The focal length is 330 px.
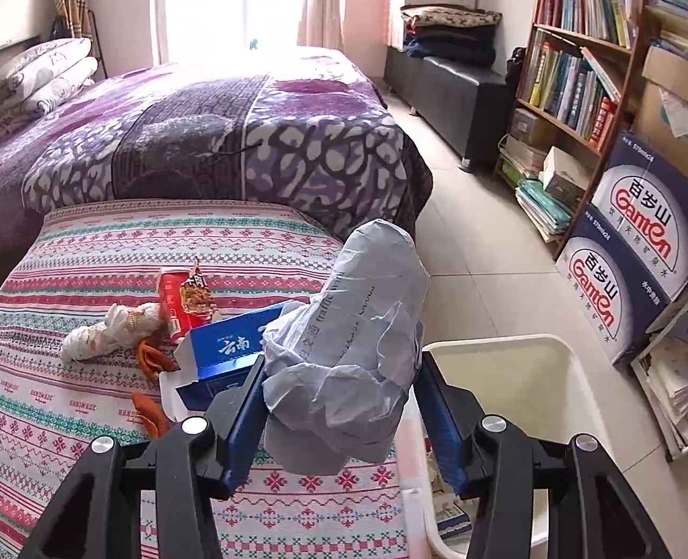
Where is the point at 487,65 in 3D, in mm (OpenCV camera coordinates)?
(775, -1160, 1369)

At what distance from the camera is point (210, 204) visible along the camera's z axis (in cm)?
47.1

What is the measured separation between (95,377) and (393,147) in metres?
0.544

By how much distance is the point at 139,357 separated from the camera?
0.258m

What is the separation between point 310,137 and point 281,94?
0.229 m

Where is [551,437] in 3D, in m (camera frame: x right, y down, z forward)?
(0.265, 0.202, 0.322)

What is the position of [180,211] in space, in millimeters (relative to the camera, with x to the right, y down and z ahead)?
(-250, -103, 450)

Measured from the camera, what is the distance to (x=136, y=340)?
0.907ft

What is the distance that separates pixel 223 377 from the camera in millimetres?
242

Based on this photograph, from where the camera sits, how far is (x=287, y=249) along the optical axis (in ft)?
1.358

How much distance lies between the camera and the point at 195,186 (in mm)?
497

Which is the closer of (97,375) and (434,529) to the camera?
(434,529)

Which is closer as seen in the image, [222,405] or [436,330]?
[222,405]

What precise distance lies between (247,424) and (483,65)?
1.899m

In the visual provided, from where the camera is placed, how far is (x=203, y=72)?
37.08 inches

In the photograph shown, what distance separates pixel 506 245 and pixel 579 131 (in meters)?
0.429

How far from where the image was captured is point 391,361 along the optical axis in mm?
94

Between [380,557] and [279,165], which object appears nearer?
[380,557]

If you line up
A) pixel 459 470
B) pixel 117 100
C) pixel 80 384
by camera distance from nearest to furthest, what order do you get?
pixel 459 470
pixel 80 384
pixel 117 100

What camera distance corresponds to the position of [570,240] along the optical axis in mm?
755

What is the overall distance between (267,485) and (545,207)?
37.80 inches

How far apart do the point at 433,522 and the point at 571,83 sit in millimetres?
1128

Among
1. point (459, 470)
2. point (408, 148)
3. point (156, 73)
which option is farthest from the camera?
point (156, 73)
